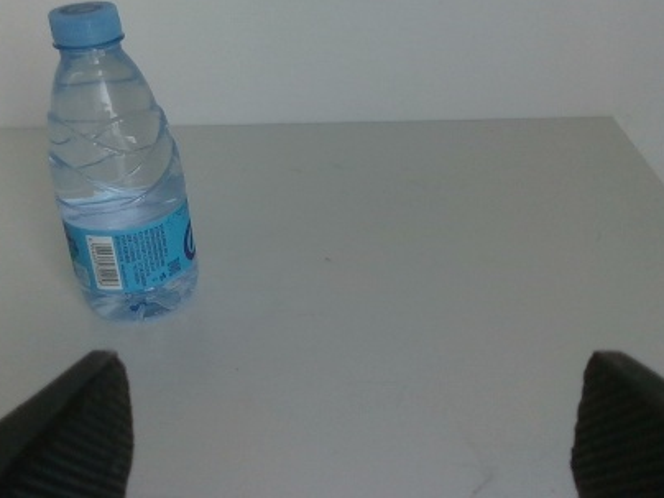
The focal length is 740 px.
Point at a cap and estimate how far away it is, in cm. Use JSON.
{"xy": [84, 22], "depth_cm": 33.4}
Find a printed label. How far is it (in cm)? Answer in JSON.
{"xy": [129, 260], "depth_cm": 38.5}
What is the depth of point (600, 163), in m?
0.56
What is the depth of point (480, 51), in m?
0.60
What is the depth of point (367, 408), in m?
0.34
